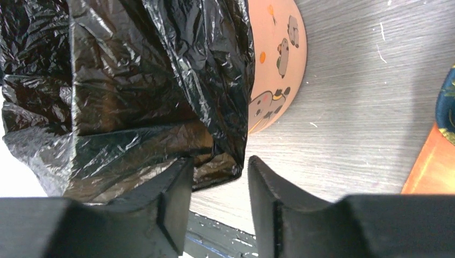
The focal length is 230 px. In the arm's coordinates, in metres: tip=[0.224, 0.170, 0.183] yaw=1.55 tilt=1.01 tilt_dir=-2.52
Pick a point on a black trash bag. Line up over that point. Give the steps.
Black trash bag: pixel (128, 77)
Where the gripper would land: (219, 160)
Offset right in the image ≈ -0.001 m
Offset up in the image ≈ 0.048 m
Image right, in the arm's axes = (cos(yaw), sin(yaw)) = (cos(1.55), sin(1.55)) = (0.021, 1.000)
Image up, in the arm's axes = (-sin(yaw), cos(yaw)) = (-1.000, 0.021)
Move = offset right × image right + offset up × image up = -0.001 × (0.021, 1.000) + 0.048 × (-1.000, 0.021) = (-0.048, 0.000) m
Target = tip + move = (0.224, 0.170) + (-0.048, 0.000) = (0.176, 0.170) m
Length of the move = √((-0.048)² + 0.000²) = 0.048 m
Lined up before the move (within 0.02 m)? 0.048 ≥ 0.02, so no
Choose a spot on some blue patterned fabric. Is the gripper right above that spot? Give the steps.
Blue patterned fabric: pixel (446, 99)
Where the gripper would land: (219, 160)
Offset right in the image ≈ 0.103 m
Offset up in the image ≈ 0.039 m
Image right, in the arm's axes = (cos(yaw), sin(yaw)) = (cos(1.55), sin(1.55)) = (0.021, 1.000)
Image up, in the arm's axes = (-sin(yaw), cos(yaw)) = (-1.000, 0.021)
Move = offset right × image right + offset up × image up = 0.103 × (0.021, 1.000) + 0.039 × (-1.000, 0.021) = (-0.037, 0.104) m
Target = tip + move = (0.224, 0.170) + (-0.037, 0.104) = (0.187, 0.274) m
Length of the move = √((-0.037)² + 0.104²) = 0.110 m
Lined up (within 0.02 m)? 0.110 ≥ 0.02, so no
